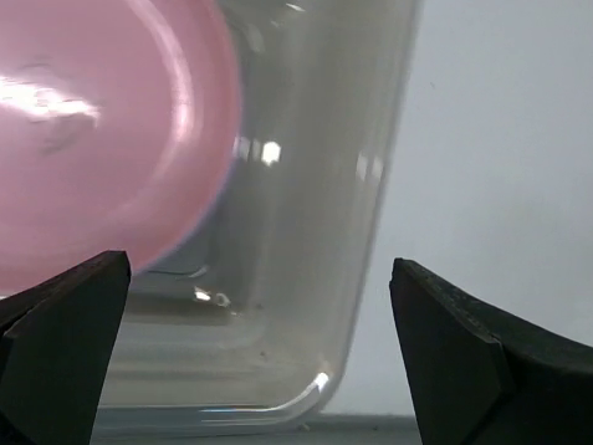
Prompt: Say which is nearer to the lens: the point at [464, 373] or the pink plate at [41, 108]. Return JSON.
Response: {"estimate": "point at [464, 373]"}

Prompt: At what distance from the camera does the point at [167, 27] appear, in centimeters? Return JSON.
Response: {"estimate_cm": 26.2}

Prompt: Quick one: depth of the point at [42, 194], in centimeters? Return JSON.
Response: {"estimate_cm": 25.6}

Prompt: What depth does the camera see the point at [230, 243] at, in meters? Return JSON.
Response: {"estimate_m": 0.347}

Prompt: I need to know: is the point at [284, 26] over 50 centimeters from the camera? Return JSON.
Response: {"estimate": false}

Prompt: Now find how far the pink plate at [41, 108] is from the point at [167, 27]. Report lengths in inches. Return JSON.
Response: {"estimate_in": 3.2}

